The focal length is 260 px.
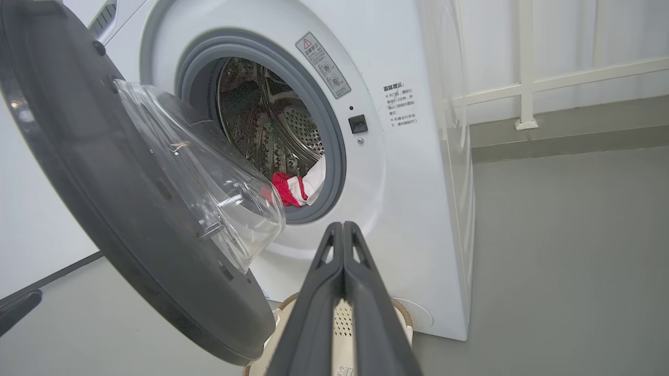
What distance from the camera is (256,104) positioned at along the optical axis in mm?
670

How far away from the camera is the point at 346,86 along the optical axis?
1.045 feet

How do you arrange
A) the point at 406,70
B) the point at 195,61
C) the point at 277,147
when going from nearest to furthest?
the point at 406,70 → the point at 195,61 → the point at 277,147

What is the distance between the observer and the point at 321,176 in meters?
0.503

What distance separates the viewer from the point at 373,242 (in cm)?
42.5

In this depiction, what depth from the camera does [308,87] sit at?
13.42 inches

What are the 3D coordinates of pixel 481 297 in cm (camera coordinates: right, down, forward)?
(33.0, 24.3, 55.6)

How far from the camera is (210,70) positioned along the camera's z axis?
43.0cm

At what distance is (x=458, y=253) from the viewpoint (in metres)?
0.370

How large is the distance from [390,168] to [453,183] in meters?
0.088

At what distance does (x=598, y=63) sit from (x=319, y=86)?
3.449 ft

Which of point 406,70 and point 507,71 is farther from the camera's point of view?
point 507,71

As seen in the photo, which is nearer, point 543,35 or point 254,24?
point 254,24

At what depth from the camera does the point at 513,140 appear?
902 mm

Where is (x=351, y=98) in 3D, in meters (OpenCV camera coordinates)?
(0.024, -0.114, 0.325)

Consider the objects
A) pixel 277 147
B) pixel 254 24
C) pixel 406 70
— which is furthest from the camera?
pixel 277 147

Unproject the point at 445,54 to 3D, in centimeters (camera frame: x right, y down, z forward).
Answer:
(15.3, -18.3, 34.1)

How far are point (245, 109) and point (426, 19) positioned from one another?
0.494 meters

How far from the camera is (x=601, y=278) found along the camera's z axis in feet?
1.614

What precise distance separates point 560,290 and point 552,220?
22.6 centimetres

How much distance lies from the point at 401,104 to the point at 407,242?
21.2cm

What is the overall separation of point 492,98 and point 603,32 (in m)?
0.359

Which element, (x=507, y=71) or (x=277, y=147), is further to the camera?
(x=507, y=71)
